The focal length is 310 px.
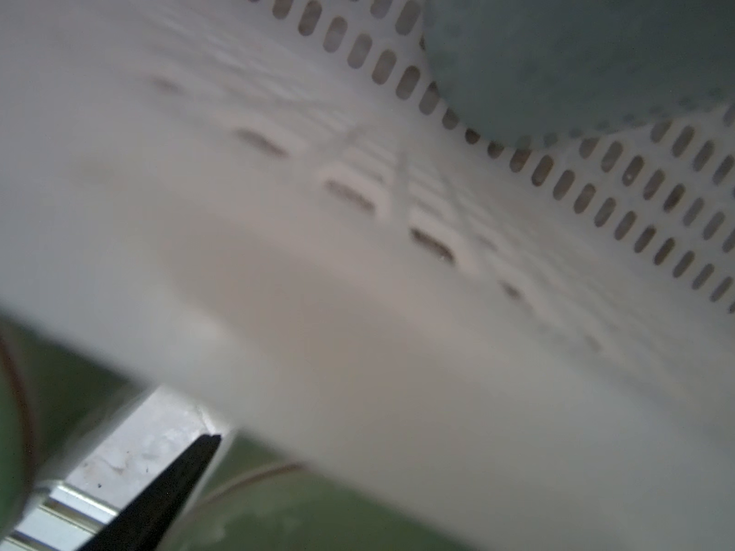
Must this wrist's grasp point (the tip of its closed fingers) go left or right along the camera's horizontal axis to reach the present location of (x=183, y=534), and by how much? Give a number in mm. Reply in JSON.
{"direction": "left", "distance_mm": 27}

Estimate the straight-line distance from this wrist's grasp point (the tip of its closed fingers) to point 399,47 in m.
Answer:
0.123

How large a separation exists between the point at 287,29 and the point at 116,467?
194 mm

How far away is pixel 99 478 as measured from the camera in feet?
0.483

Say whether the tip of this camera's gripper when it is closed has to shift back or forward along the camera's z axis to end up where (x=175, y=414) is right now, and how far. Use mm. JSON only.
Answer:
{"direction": "forward", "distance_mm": 44}

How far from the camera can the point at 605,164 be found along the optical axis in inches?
4.53

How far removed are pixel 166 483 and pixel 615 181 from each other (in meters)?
0.166

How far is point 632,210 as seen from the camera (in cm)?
11.9

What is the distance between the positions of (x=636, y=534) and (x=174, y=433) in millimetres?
169

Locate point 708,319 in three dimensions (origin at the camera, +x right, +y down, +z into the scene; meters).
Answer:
(0.137, 0.017, 0.130)

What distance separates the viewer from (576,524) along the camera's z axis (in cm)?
6.5

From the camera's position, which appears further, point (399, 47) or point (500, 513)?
point (399, 47)

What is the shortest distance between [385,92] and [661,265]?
12.2 cm

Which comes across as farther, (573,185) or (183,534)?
(573,185)

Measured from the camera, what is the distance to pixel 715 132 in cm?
11.3

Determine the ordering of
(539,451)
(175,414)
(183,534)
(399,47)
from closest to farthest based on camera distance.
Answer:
(183,534), (539,451), (399,47), (175,414)

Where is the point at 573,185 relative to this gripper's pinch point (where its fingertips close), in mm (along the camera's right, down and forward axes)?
(78, -81, 21)

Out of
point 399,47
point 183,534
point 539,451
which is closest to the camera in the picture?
point 183,534

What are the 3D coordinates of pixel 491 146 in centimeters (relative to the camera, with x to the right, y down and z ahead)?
(4.4, -4.3, 11.1)

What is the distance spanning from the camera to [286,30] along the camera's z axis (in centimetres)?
10.2

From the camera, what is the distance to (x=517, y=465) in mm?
64

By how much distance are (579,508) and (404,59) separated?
126 mm

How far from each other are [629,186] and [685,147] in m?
0.021

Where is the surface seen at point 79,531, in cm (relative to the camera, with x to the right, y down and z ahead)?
(-14.8, 12.3, 15.4)

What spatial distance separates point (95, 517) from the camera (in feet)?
0.500

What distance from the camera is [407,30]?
104 mm
